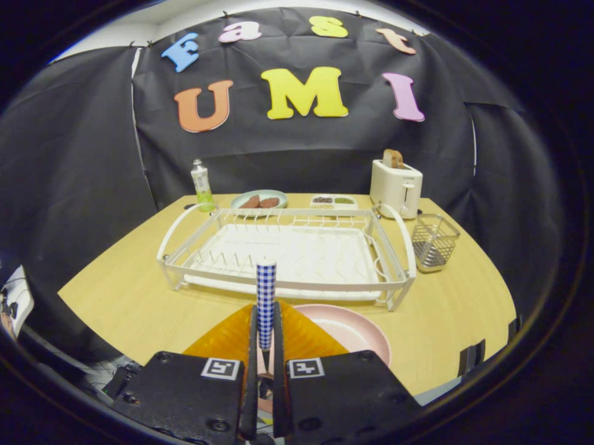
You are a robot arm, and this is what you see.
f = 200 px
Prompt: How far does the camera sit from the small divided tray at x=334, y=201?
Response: roughly 27.3 inches

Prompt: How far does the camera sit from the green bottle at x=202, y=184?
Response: roughly 24.4 inches

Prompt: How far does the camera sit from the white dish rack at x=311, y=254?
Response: roughly 16.0 inches

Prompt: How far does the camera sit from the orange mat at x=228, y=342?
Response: roughly 3.3 inches

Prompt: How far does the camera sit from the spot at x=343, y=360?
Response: roughly 2.5 inches

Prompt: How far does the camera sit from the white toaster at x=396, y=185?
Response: roughly 20.1 inches

